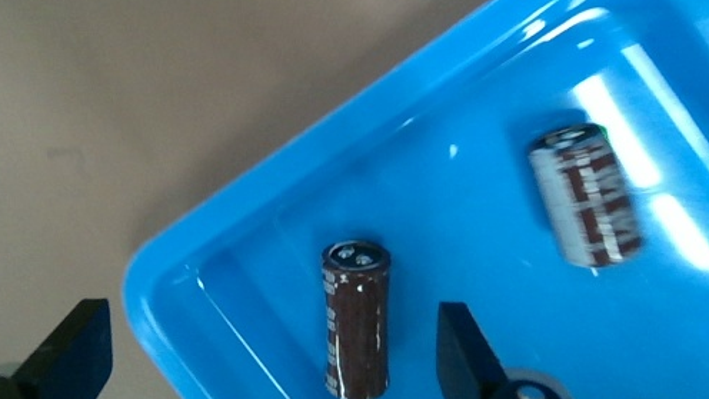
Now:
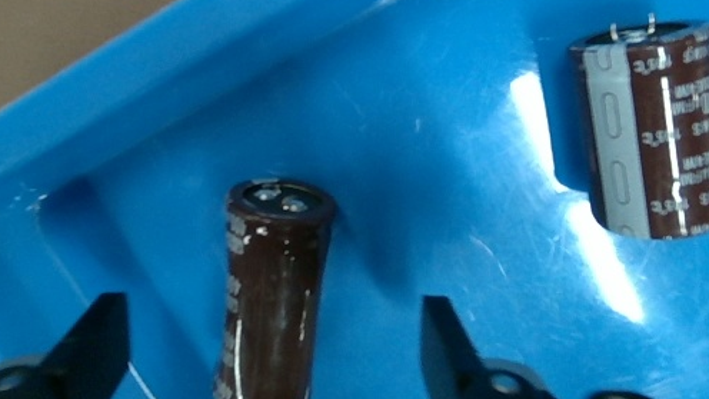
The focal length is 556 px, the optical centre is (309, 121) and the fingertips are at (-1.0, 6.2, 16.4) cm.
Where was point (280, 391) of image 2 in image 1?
[368, 379]
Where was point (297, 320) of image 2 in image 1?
[374, 333]
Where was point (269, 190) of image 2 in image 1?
[347, 250]
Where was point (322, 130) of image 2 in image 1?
[377, 205]
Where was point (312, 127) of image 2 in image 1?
[371, 204]
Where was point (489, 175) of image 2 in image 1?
[491, 227]
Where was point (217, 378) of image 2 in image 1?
[327, 374]
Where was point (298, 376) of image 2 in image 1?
[379, 369]
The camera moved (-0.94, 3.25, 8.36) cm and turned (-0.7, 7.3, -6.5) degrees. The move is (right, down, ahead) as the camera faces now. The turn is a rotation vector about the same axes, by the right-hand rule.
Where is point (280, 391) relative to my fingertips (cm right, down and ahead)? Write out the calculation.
Match in image 1: (368, 379)
Lens distortion: small
Corrected for the turn = (368, 379) rotated by (0.7, -7.3, 6.5) degrees = (268, 371)
Parallax in y = 371 - 391 = -20 px
Pixels from centre = 371 - 121 = 250 px
Depth = (focal length * move down - pixels from centre * move ahead) / parallax = (556 * 3.25 - 250 * 8.36) / (-20) = (1807 - 2090) / (-20) = -283 / (-20) = 14.2 cm
Right of the camera = (x - centre x) * depth / focal length = (280 - 309) * 14.2 / 556 = -0.7 cm
Down from the camera = (y - centre y) * depth / focal length = (391 - 121) * 14.2 / 556 = 6.9 cm
From the fingertips = (right, down, depth) - fingertips = (-0.7, 6.9, 14.2) - (-1.0, 6.2, 16.4) = (0.3, 0.7, -2.2) cm
Between the fingers? yes
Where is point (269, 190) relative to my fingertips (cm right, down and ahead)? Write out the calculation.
Match in image 1: (347, 250)
Lens distortion: small
Corrected for the turn = (347, 250) rotated by (0.7, -7.3, 6.5) degrees = (262, 242)
Parallax in y = 242 - 190 = 52 px
Pixels from centre = 242 - 121 = 121 px
Depth = (focal length * move down - pixels from centre * move ahead) / parallax = (556 * 3.25 - 121 * 8.36) / 52 = (1807 - 1011.56) / 52 = 795.44 / 52 = 15.3 cm
Right of the camera = (x - centre x) * depth / focal length = (269 - 309) * 15.3 / 556 = -1.1 cm
Down from the camera = (y - centre y) * depth / focal length = (190 - 121) * 15.3 / 556 = 1.9 cm
From the fingertips = (right, down, depth) - fingertips = (-1.1, 1.9, 15.3) - (-1.0, 6.2, 16.4) = (-0.1, -4.3, -1.1) cm
Between the fingers? no
